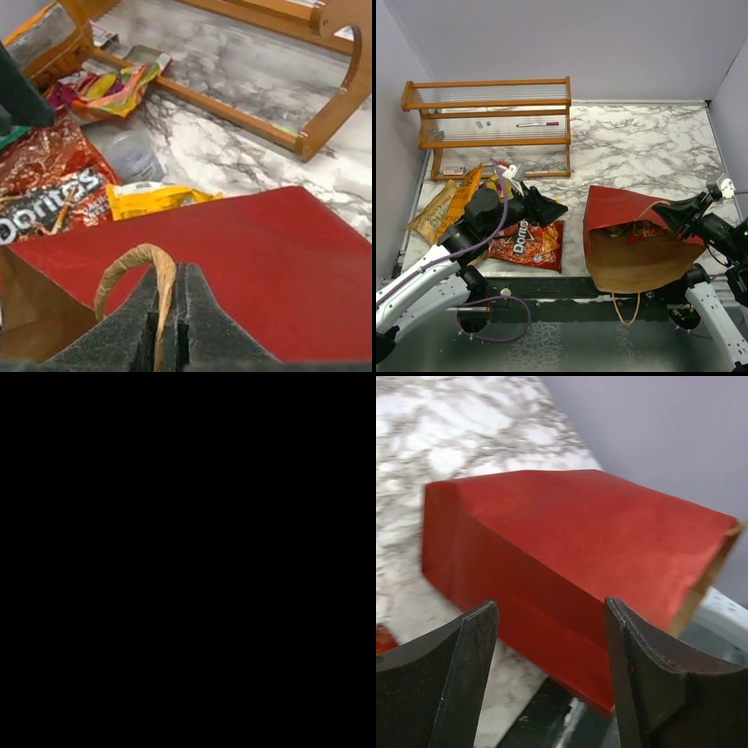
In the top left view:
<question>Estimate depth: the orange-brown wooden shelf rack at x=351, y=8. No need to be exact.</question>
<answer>About 50 cm.</answer>
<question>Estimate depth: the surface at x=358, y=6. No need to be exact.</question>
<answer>About 50 cm.</answer>
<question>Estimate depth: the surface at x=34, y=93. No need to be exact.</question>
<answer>About 37 cm.</answer>
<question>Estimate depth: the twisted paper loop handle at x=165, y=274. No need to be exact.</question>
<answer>About 13 cm.</answer>
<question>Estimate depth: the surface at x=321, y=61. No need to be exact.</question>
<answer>About 68 cm.</answer>
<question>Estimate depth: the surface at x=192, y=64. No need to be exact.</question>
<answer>About 73 cm.</answer>
